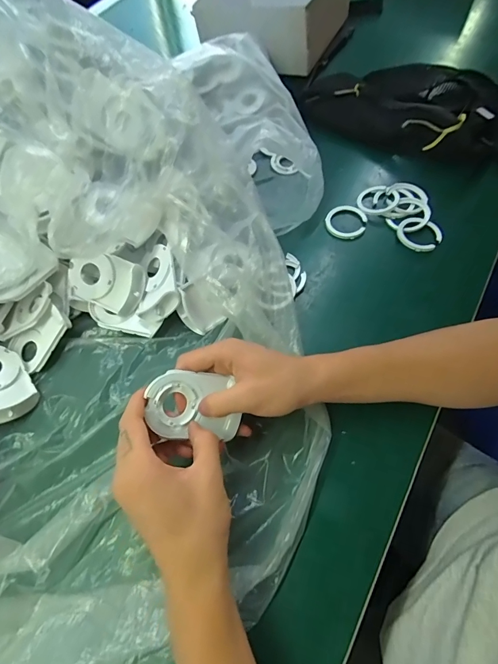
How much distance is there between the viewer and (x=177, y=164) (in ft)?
1.562

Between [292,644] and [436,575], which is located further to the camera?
[436,575]

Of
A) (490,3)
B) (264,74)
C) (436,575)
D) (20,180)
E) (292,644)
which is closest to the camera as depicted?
(292,644)

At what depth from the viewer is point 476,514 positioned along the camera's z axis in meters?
0.440

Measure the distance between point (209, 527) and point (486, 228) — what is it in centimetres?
49.6

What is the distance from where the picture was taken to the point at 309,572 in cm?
30.0

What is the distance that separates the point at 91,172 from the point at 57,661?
0.436 meters

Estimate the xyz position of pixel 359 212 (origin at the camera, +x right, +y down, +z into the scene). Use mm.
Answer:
(142, -153, 489)

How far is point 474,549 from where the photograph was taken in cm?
40.7

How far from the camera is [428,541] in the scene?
0.467 m

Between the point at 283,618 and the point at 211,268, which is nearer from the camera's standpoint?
the point at 283,618

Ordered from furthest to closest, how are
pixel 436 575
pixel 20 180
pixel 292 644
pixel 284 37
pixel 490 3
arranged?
pixel 490 3 → pixel 284 37 → pixel 436 575 → pixel 20 180 → pixel 292 644

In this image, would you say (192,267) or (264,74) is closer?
(192,267)

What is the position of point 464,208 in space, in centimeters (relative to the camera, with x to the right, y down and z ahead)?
(29.0, -16.6, 51.2)

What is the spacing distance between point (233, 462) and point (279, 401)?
0.082 metres

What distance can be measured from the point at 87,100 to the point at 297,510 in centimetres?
44.4

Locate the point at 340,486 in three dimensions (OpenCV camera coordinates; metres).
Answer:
(0.078, 0.132, 0.326)

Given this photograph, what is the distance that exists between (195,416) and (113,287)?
185mm

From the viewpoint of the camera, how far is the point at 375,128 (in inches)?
20.56

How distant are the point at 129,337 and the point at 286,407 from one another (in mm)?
201

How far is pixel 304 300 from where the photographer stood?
1.409ft

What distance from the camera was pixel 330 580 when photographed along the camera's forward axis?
298mm

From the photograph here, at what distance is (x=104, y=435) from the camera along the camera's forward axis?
0.368m
